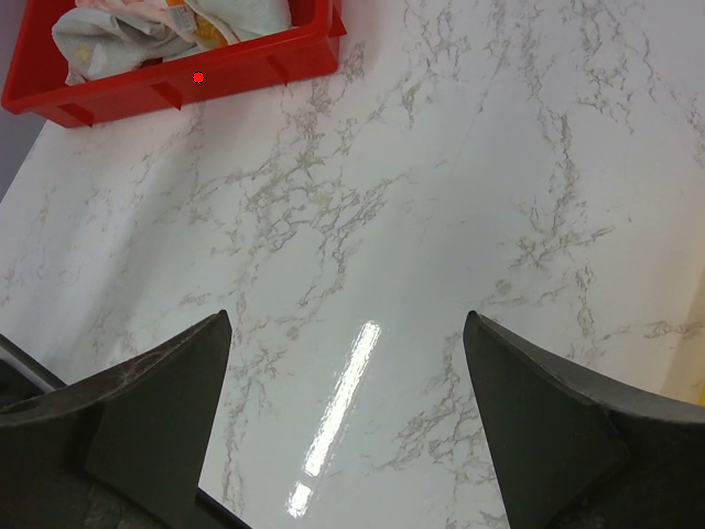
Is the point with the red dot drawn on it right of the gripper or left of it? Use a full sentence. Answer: The point with the red dot drawn on it is positioned to the gripper's left.
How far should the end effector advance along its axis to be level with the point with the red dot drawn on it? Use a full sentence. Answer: Along the gripper's pointing direction, the point with the red dot drawn on it lies ahead of the fingertips by 38.2cm.
